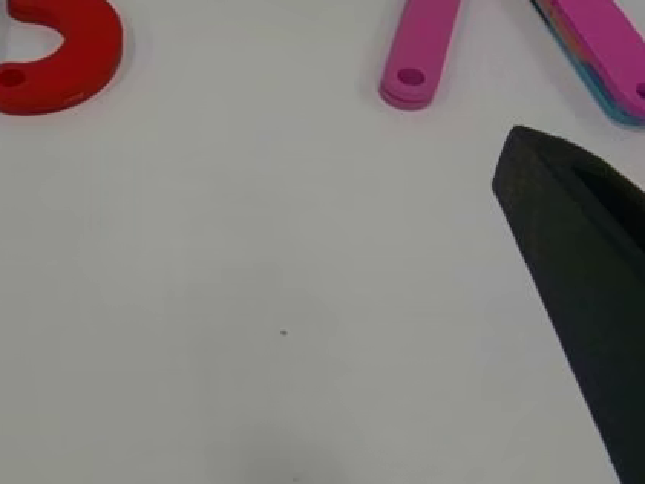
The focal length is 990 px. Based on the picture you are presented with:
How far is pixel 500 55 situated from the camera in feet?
1.179

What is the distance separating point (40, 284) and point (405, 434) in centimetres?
10.3

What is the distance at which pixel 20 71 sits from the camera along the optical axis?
12.37 inches

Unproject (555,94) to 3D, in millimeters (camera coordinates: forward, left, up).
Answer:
(350, -72, 48)

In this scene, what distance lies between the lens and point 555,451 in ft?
0.863

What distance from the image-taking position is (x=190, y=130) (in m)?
0.316

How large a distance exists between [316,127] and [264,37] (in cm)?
4.7

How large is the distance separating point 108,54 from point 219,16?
0.164 ft

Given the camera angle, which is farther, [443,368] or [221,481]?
[443,368]

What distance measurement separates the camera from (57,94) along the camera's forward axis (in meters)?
0.311

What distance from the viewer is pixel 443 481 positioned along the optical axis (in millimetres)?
253

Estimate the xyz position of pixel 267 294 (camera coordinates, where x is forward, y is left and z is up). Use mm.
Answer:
(280, 16, -15)

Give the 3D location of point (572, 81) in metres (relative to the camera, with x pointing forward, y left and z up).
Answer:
(0.354, -0.078, 0.053)

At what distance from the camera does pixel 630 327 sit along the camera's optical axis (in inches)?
4.15

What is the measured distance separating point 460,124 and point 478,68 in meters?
0.030

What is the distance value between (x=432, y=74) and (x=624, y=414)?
242 mm

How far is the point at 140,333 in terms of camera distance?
26.5cm

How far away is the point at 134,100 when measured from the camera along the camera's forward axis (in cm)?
32.2

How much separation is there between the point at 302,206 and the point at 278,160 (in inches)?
0.78
